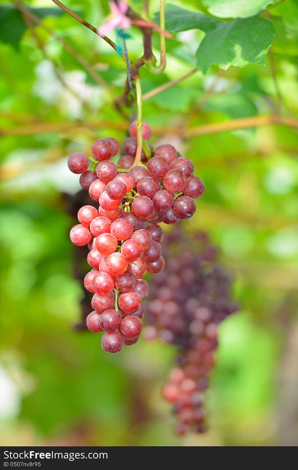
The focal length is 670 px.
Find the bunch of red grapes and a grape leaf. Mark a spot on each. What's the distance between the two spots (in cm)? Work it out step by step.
Bunch of red grapes: pixel (128, 227), depth: about 51.6 cm
Grape leaf: pixel (225, 38), depth: about 59.6 cm
Gap across the image: about 18.9 cm
Depth gap = 59.6 - 51.6 = 8.0 cm
Total distance = sqrt(gap across the image^2 + depth gap^2) = sqrt(18.9^2 + 8.0^2) = 20.5 cm
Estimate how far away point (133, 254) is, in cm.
50.9
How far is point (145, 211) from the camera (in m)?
0.508
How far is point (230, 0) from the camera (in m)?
0.605
